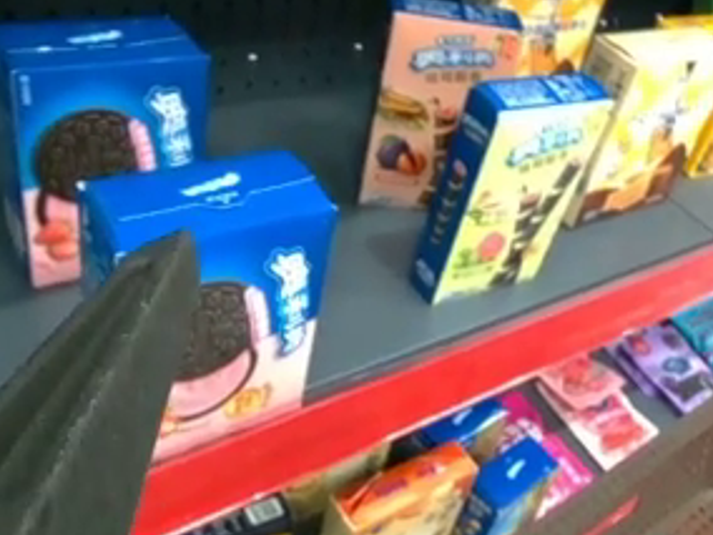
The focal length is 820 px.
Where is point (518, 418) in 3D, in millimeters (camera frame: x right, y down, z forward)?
(211, 195, 1046)

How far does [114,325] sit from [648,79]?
0.54 meters

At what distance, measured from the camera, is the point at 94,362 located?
0.316 feet

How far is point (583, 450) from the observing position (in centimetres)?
102.3

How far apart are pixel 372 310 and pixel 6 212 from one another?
0.795 feet

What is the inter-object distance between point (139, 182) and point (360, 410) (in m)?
0.20

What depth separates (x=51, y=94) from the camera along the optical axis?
43.5cm

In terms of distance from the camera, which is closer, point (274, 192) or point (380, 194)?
point (274, 192)

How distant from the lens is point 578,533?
52.2 centimetres

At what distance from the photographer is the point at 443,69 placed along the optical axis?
54.6 cm

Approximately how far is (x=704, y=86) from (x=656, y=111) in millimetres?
50

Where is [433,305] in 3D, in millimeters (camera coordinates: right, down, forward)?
(52, 25, 544)

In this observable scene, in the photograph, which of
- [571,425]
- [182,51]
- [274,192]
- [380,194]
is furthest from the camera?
[571,425]

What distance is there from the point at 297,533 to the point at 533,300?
16.53 inches

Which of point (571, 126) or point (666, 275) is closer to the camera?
point (571, 126)

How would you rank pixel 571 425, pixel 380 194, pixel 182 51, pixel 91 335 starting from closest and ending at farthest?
pixel 91 335
pixel 182 51
pixel 380 194
pixel 571 425

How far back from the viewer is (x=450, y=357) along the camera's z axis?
521 mm

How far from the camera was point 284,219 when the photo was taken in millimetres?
363

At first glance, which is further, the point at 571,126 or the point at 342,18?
the point at 342,18

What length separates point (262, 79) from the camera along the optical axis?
0.70 meters

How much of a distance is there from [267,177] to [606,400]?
2.760 ft

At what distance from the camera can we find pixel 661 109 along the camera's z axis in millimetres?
597

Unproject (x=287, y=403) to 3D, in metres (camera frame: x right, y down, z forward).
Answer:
(-0.036, 0.074, 0.453)
